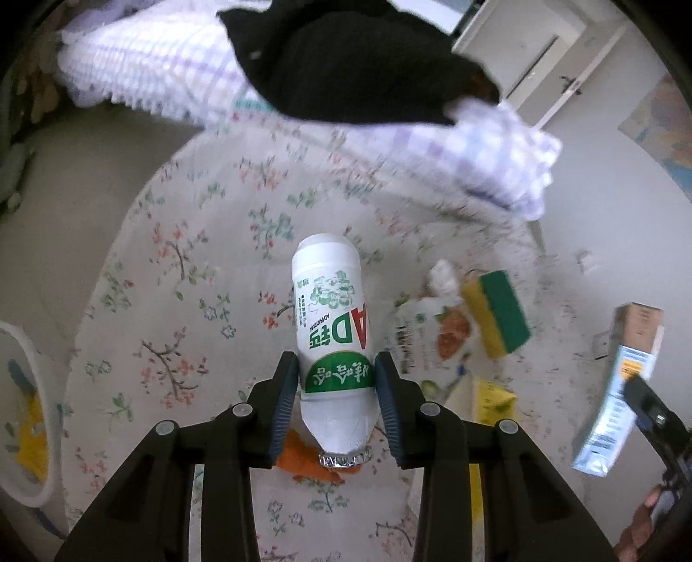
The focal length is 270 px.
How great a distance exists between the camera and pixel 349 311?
4.68 inches

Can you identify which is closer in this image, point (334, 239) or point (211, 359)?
point (334, 239)

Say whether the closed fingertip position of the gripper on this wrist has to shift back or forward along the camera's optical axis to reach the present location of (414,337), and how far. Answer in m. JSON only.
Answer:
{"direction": "forward", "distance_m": 0.042}

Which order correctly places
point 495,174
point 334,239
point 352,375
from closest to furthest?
point 352,375 < point 334,239 < point 495,174

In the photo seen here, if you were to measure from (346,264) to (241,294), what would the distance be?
0.09 metres

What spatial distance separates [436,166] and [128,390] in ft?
1.10

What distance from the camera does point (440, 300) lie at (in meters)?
0.18

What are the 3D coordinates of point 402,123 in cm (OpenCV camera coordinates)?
(6.6, -17.3, 22.9)

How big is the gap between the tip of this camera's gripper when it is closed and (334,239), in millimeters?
61

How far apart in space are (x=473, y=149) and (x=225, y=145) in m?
0.26

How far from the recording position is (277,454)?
6.8cm

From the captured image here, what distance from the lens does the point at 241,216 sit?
0.684ft

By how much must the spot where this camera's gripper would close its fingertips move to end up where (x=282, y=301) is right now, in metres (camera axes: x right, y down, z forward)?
(-0.041, -0.027, 0.060)

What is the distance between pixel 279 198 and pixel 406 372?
182 millimetres

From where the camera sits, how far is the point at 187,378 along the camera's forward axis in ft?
0.47

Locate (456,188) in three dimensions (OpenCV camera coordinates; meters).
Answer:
(0.130, -0.113, 0.256)

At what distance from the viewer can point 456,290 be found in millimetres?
242

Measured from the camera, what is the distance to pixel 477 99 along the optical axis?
0.799ft

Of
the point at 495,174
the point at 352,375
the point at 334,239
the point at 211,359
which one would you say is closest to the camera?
the point at 352,375

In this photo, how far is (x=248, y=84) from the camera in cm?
26.7

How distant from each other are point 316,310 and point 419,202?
7.96 inches

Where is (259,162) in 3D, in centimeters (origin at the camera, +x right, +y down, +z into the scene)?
(-8.0, -12.9, 23.6)

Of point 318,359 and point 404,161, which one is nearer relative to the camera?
point 318,359

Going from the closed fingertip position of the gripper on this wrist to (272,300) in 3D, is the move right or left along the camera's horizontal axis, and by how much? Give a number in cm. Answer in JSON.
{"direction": "left", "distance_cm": 4.7}

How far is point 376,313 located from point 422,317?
4.4 cm

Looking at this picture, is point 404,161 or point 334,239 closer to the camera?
point 334,239

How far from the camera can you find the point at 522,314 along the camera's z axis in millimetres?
240
